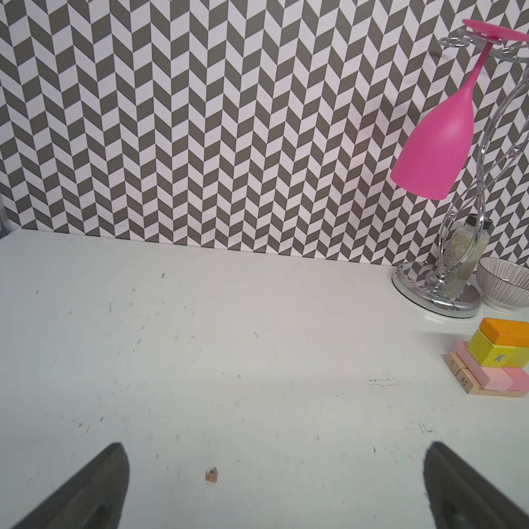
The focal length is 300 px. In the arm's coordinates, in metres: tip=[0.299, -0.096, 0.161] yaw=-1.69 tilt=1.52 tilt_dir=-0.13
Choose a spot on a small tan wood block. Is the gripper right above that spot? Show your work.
Small tan wood block: pixel (472, 387)
Going straight down, the gripper lands: below the image
Gap right in the image ≈ 0.259 m
Gap up in the image ≈ 0.188 m
Image right, in the arm's axes = (cos(yaw), sin(yaw)) = (cos(-1.69), sin(-1.69)) = (-0.119, -0.993)
Image up, in the arm's axes = (-sin(yaw), cos(yaw)) = (0.993, -0.119)
Move = gap right × image right + gap up × image up = 0.259 × (-0.119, -0.993) + 0.188 × (0.993, -0.119) = (0.156, -0.280) m
Goal = tip + move = (0.299, -0.096) + (0.156, -0.280) = (0.455, -0.376) m
Length of the move = √(0.156² + (-0.280)²) = 0.321 m
Lined up (within 0.02 m)? 0.321 ≥ 0.02, so no
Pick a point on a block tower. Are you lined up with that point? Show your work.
Block tower: pixel (487, 361)
Going straight down, the gripper lands: below the image
Gap right in the image ≈ 0.268 m
Gap up in the image ≈ 0.198 m
Image right, in the arm's axes = (cos(yaw), sin(yaw)) = (cos(-1.69), sin(-1.69)) = (-0.119, -0.993)
Image up, in the arm's axes = (-sin(yaw), cos(yaw)) = (0.993, -0.119)
Move = gap right × image right + gap up × image up = 0.268 × (-0.119, -0.993) + 0.198 × (0.993, -0.119) = (0.165, -0.290) m
Goal = tip + move = (0.299, -0.096) + (0.165, -0.290) = (0.464, -0.386) m
Length of the move = √(0.165² + (-0.290)²) = 0.334 m
Lined up (within 0.02 m)? 0.334 ≥ 0.02, so no
